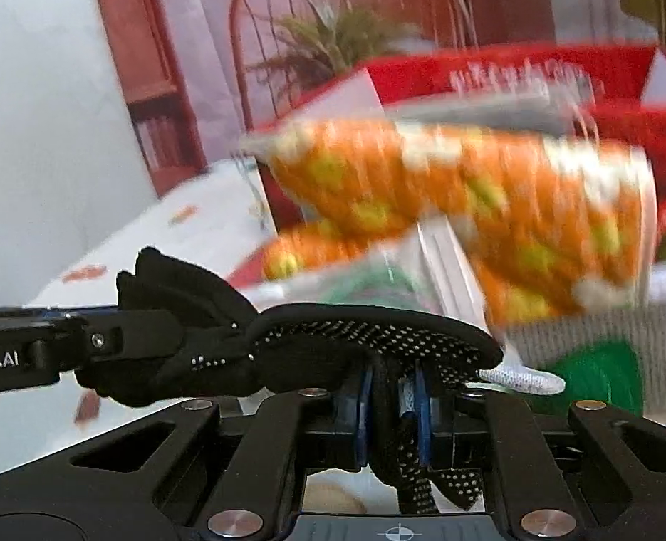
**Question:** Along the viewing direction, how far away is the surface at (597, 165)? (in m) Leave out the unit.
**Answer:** 0.186

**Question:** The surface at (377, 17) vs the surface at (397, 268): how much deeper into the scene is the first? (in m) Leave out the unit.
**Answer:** 0.479

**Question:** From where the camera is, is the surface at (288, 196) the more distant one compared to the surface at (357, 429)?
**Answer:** yep

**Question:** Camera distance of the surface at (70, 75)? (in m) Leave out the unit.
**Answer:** 1.148

